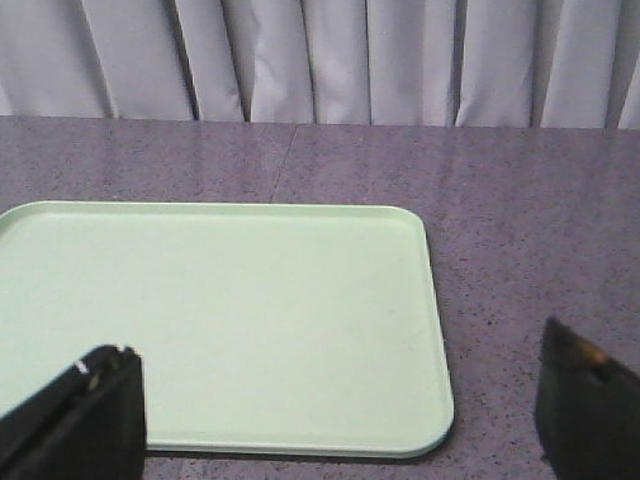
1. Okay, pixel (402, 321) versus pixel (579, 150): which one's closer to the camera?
Pixel (402, 321)
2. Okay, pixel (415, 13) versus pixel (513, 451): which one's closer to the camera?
Pixel (513, 451)
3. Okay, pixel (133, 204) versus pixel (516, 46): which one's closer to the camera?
Pixel (133, 204)
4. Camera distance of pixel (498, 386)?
0.404 meters
